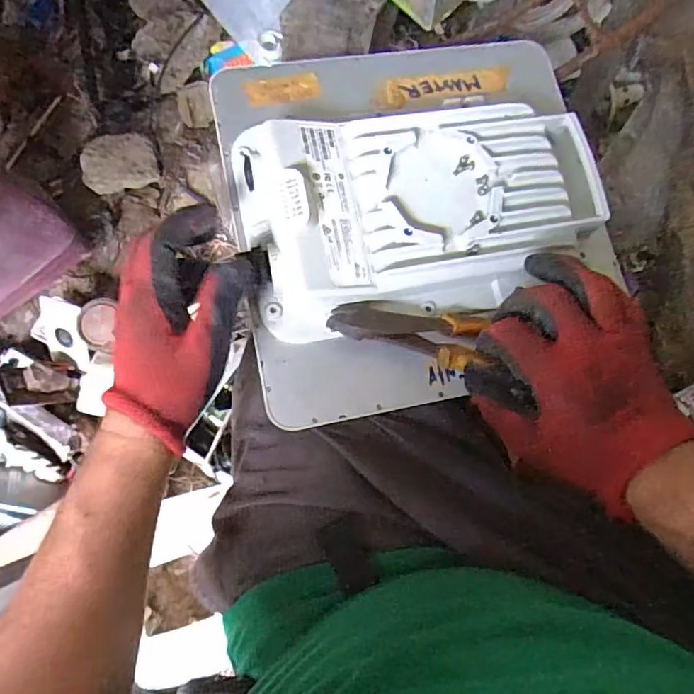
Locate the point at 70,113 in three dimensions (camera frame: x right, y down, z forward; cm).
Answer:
(-46.1, -38.9, 86.8)

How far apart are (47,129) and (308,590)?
0.88 metres

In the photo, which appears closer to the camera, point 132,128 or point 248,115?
point 248,115

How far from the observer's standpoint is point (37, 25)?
2.869ft

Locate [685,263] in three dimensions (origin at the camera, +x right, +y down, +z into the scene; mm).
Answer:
(270, -67, 416)

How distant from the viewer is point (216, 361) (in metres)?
0.34

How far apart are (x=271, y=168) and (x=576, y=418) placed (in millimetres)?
263

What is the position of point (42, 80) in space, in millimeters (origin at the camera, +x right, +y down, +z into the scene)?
(-513, -449, 877)

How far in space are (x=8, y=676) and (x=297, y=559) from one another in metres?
0.17

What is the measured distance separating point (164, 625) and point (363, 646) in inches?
23.30

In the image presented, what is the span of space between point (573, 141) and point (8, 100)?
0.93 metres

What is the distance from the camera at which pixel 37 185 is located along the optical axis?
2.829 ft

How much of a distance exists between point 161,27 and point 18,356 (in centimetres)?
58.1

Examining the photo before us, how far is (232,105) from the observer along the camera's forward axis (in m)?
0.43

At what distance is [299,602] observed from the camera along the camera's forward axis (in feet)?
1.16

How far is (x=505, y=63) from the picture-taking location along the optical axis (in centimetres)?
46.6

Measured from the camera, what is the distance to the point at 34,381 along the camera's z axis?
2.428 ft

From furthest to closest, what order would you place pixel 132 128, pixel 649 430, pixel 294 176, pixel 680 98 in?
pixel 132 128 → pixel 680 98 → pixel 294 176 → pixel 649 430

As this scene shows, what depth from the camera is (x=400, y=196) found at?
0.40 meters

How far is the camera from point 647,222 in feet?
1.46

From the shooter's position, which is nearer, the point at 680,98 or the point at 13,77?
the point at 680,98

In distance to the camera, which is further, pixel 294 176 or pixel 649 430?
pixel 294 176

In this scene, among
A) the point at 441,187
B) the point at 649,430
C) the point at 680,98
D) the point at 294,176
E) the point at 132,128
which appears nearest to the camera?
the point at 649,430
